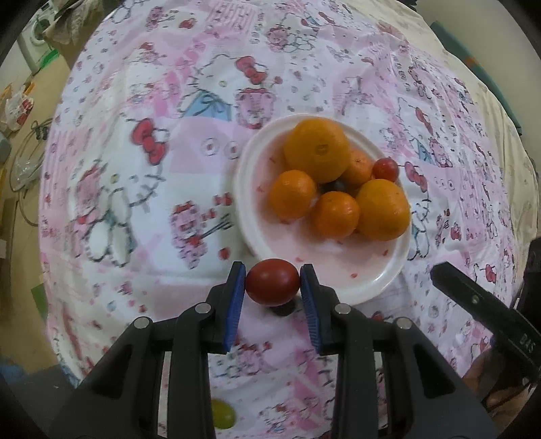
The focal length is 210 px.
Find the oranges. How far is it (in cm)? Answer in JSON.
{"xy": [334, 218], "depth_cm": 16.8}
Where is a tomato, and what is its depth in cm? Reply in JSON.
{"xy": [272, 286], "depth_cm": 11.3}
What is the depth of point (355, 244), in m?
0.201
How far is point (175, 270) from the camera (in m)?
0.147
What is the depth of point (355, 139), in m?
0.221
